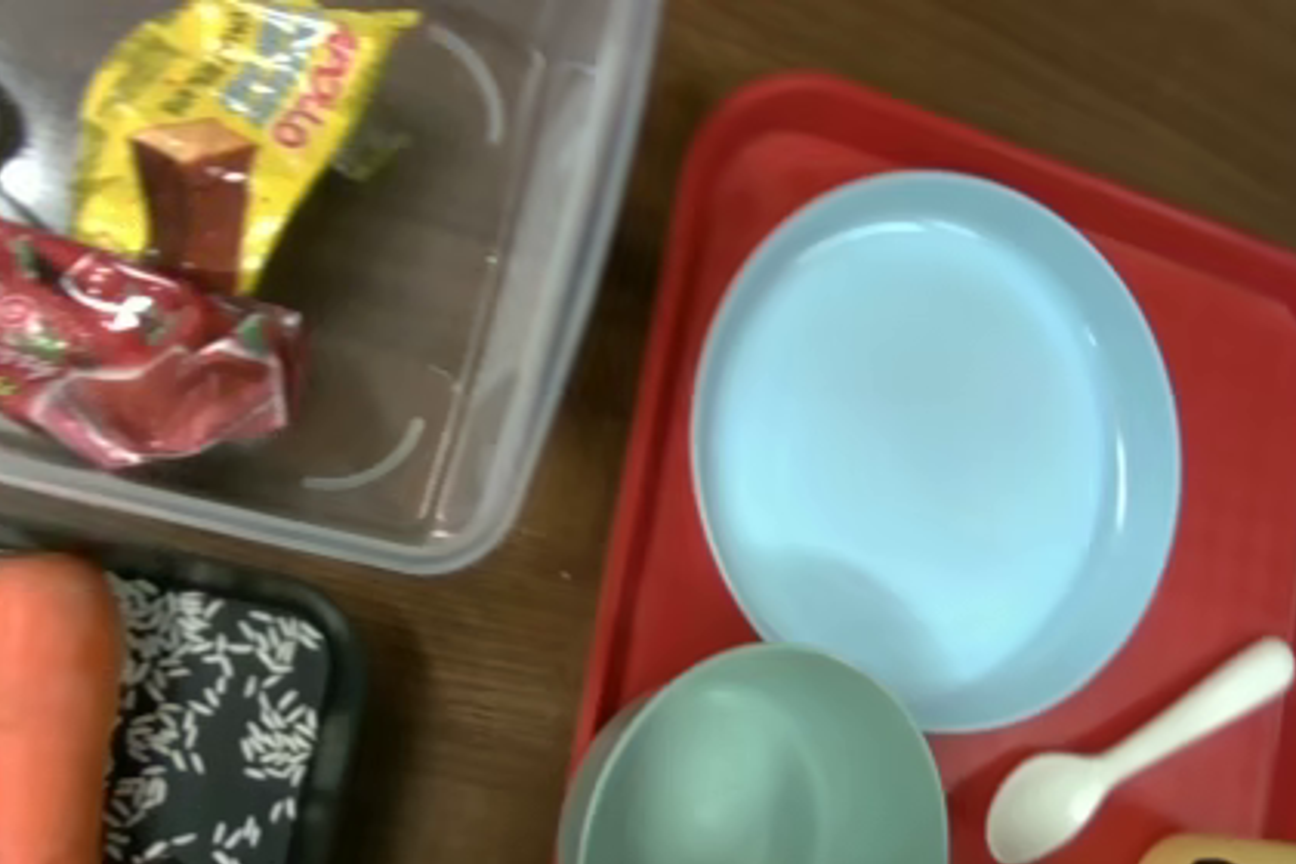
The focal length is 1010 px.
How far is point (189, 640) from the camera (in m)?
0.276
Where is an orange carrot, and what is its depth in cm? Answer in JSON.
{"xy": [26, 726], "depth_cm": 23.3}
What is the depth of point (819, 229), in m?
0.328
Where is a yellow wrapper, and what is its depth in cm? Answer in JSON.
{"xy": [248, 78], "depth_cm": 25.2}
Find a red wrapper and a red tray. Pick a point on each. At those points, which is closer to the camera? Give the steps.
Red wrapper: pixel (20, 310), depth ≈ 24.1 cm
Red tray: pixel (637, 556), depth ≈ 31.3 cm
Comparison: 24.1 < 31.3
Closer: red wrapper
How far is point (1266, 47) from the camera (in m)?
0.408
